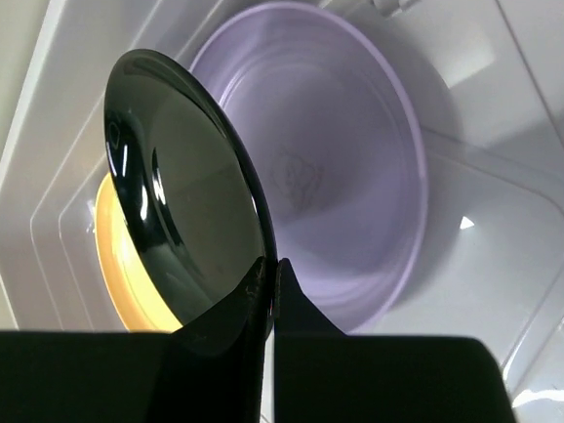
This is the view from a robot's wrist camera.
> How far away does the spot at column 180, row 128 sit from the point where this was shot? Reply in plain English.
The distance from the camera to the spot at column 180, row 128 is 0.176 meters.
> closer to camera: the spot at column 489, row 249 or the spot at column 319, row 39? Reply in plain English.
Of the two, the spot at column 489, row 249 and the spot at column 319, row 39, the one nearest the camera is the spot at column 489, row 249.
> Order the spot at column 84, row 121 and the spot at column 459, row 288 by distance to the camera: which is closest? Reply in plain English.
Between the spot at column 84, row 121 and the spot at column 459, row 288, the lens is nearest to the spot at column 459, row 288.
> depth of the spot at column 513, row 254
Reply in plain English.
From the lens, the spot at column 513, row 254 is about 0.168 meters away.
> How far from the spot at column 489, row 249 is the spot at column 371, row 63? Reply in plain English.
From the spot at column 371, row 63 to the spot at column 489, row 249 it is 0.106 meters.
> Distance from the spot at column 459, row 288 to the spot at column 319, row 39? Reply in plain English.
In the real scene, the spot at column 319, row 39 and the spot at column 459, row 288 are separated by 0.148 meters, point to point.
